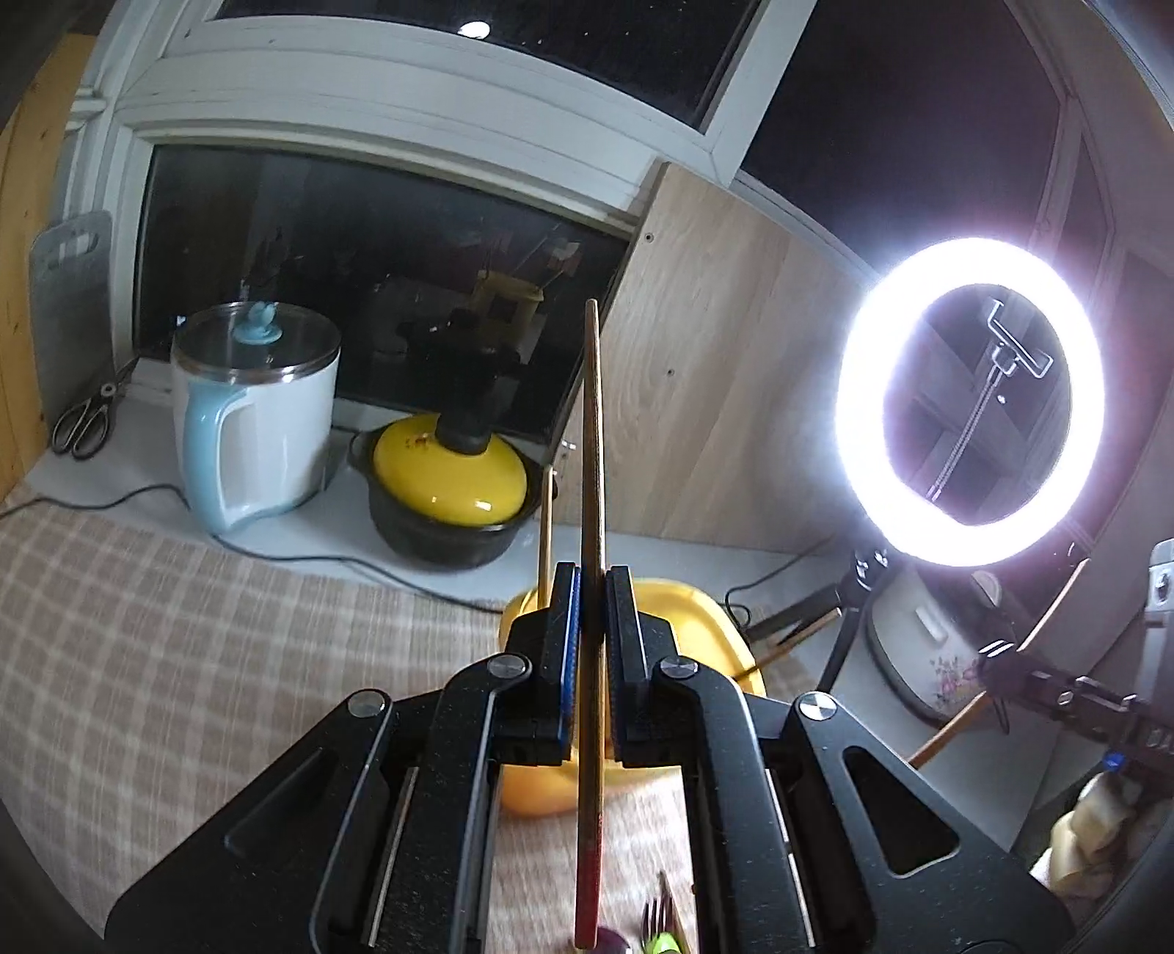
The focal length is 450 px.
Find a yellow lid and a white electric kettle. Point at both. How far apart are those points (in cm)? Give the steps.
Yellow lid: pixel (454, 488), depth: about 35.6 cm
White electric kettle: pixel (254, 369), depth: about 26.8 cm
Gap across the image: about 17.0 cm
Depth gap = 35.6 - 26.8 = 8.8 cm
Total distance = sqrt(gap across the image^2 + depth gap^2) = sqrt(17.0^2 + 8.8^2) = 19.1 cm
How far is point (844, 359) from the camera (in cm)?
27.9
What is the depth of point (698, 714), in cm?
6.5
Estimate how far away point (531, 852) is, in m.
0.211
